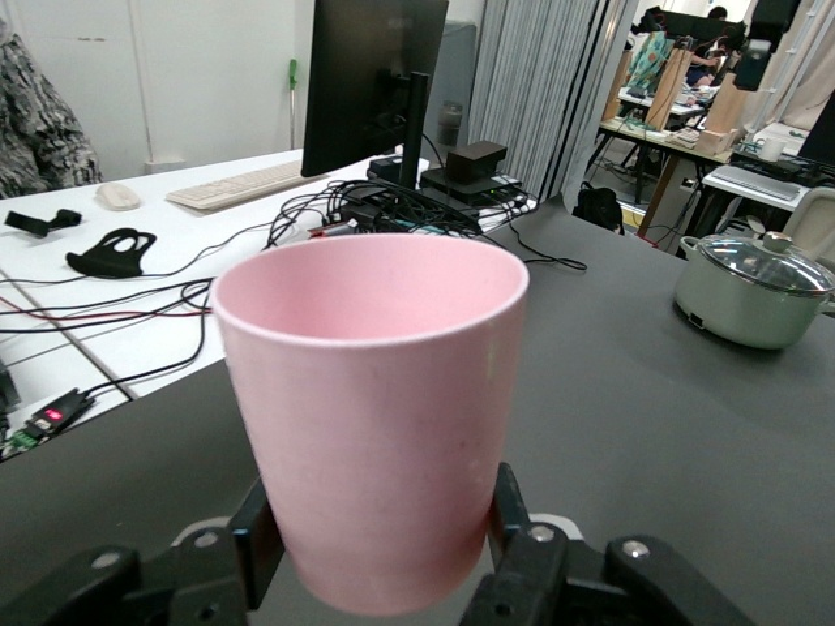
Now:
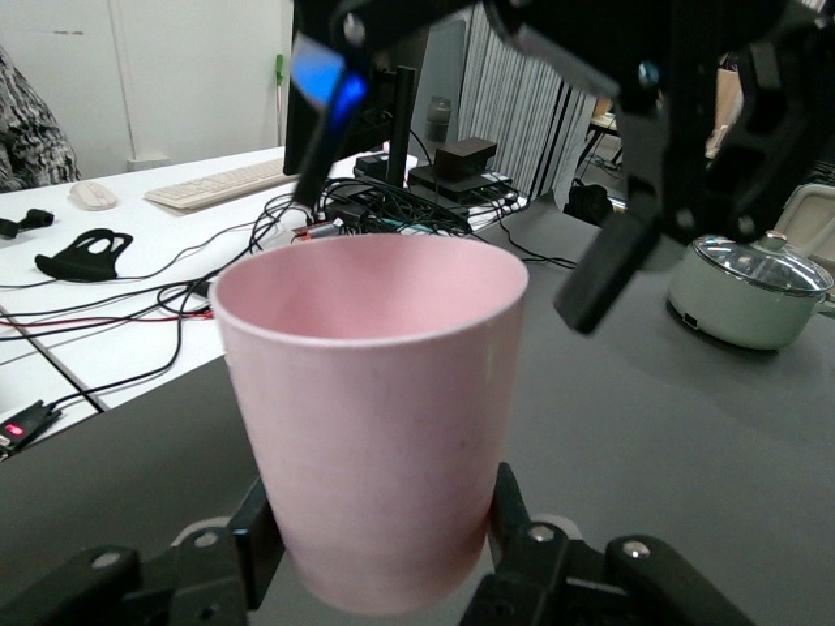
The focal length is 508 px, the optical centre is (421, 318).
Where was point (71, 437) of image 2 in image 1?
[104, 423]
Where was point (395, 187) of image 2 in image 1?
[408, 189]
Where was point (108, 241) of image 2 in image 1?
[133, 240]
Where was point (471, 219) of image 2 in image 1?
[481, 221]
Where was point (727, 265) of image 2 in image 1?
[732, 266]
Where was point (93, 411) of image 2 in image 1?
[123, 399]
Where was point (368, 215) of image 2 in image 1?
[381, 216]
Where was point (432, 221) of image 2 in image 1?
[443, 222]
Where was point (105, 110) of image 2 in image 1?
[124, 114]
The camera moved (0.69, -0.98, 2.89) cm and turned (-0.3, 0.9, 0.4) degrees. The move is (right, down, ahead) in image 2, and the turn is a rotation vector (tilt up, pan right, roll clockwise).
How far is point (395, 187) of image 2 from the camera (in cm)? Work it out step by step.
Match in image 1: (408, 189)
Lens distortion: small
With the camera's turn undone = (408, 189) rotated by (0.3, -0.9, -0.4) degrees = (399, 186)
Disparity in x = 399 − 395 = 4 px, too small to triangulate
Estimated depth ≈ 110.8 cm
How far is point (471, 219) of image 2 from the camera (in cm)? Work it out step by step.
Match in image 1: (481, 221)
Lens distortion: small
With the camera's turn undone = (481, 221) rotated by (0.3, -0.9, -0.4) degrees = (472, 218)
Disparity in x = 472 − 471 = 1 px, too small to triangulate
Estimated depth ≈ 122.2 cm
